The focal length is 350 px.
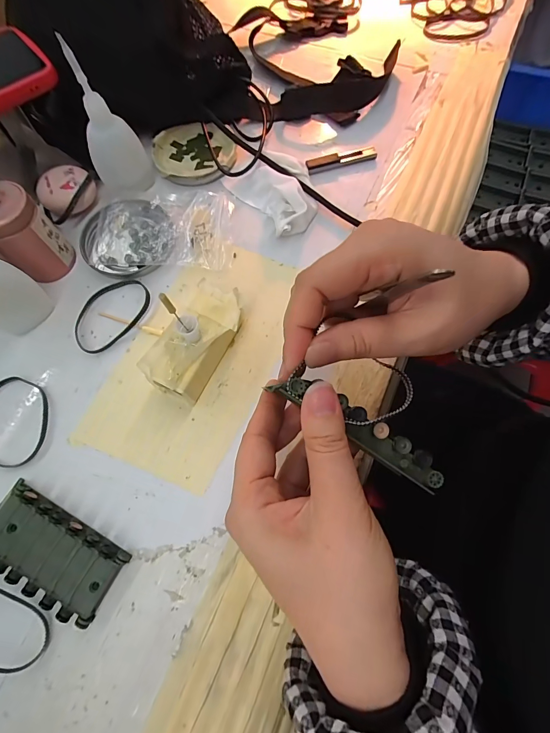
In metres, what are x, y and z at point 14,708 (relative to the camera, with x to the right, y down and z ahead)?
(-0.148, 0.195, 0.198)

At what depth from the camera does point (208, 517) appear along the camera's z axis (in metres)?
0.230

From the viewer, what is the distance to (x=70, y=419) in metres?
0.257

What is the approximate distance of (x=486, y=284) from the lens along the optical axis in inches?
6.75

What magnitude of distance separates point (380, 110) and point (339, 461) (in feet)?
1.249

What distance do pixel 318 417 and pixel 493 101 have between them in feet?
1.338

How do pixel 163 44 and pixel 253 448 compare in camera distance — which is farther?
pixel 163 44

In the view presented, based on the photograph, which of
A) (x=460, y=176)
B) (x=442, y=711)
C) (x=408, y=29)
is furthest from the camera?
(x=408, y=29)

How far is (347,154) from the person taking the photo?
1.085 ft

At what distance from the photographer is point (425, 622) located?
16.0 cm

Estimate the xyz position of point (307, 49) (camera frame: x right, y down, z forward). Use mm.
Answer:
(37, -364, 399)

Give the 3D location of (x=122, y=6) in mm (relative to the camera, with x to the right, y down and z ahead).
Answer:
(-121, -285, 275)

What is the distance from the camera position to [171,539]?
227 mm

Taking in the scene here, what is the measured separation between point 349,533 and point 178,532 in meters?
0.133

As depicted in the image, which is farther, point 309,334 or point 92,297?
point 92,297

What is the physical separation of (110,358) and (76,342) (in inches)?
1.25

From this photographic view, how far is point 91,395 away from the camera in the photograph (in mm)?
263

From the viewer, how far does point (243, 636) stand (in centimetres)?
20.2

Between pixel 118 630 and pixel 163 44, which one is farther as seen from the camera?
pixel 163 44

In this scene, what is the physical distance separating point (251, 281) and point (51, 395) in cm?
17.8

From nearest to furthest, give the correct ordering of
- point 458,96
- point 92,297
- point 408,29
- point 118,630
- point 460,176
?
point 118,630
point 92,297
point 460,176
point 458,96
point 408,29

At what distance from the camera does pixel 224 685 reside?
19.3 cm

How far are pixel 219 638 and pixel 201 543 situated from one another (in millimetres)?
52
